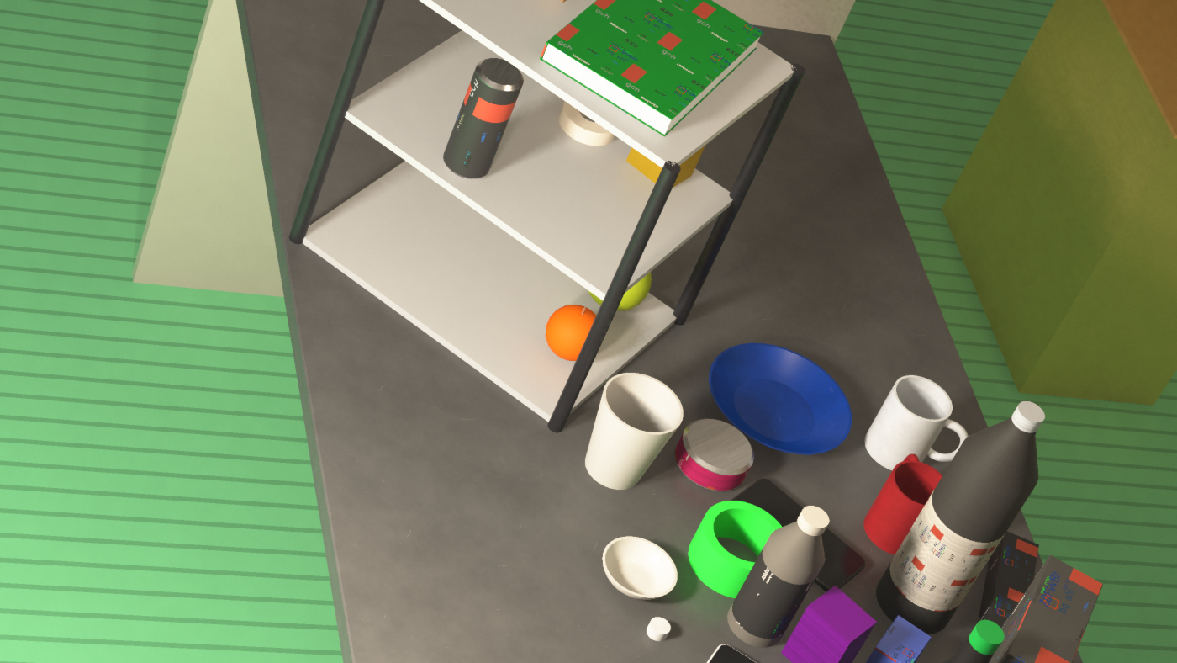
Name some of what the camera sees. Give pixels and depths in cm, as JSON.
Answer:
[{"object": "cup", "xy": [630, 428], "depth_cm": 279.8}, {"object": "bowl", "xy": [639, 568], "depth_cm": 279.7}]

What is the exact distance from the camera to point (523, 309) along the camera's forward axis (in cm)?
302.9

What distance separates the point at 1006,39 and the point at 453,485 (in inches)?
97.67

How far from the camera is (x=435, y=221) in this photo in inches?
121.70

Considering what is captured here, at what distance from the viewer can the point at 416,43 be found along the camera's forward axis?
334.6cm

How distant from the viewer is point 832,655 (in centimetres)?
273.3

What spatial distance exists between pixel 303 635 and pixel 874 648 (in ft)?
2.98

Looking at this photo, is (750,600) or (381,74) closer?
(750,600)

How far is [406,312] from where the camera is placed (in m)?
2.96

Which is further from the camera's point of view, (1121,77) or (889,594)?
(1121,77)

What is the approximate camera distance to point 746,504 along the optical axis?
2.86 meters

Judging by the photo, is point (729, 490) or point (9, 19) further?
point (9, 19)

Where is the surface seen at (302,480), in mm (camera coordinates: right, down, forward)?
(-390, 204, 3575)

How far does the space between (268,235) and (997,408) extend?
121.9 centimetres

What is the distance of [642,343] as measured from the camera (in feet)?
10.02

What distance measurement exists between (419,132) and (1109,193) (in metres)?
1.49

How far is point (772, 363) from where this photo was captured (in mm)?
3096

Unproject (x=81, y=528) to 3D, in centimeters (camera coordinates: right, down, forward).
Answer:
(-65.5, 25.5, 339.0)
